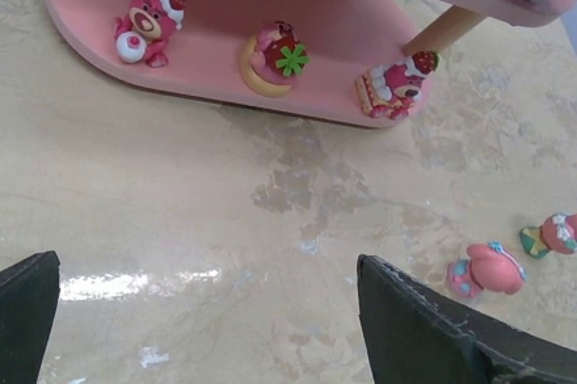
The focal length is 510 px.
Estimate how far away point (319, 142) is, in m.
0.484
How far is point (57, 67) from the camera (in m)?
0.399
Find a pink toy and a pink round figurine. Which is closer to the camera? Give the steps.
Pink toy: at (154, 16), depth ≈ 36.1 cm
Pink round figurine: at (492, 270), depth ≈ 45.3 cm
Depths: 36.1 < 45.3
Closer to the camera: pink toy
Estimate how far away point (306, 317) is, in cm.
41.0
